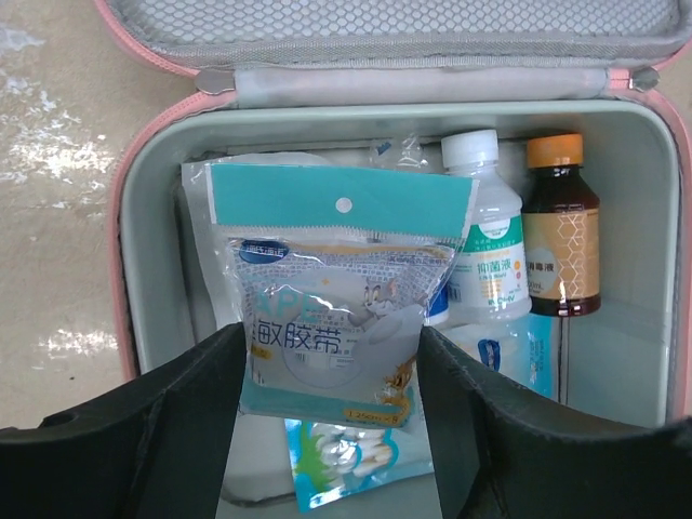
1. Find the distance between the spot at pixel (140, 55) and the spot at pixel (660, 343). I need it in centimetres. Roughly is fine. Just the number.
27
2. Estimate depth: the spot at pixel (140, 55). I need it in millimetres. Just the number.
141
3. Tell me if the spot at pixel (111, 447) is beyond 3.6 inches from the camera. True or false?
False.
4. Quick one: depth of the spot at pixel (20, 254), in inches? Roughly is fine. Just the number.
8
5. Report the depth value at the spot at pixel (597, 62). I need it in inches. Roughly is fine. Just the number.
7
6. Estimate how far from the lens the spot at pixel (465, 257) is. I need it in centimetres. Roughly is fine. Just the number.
22
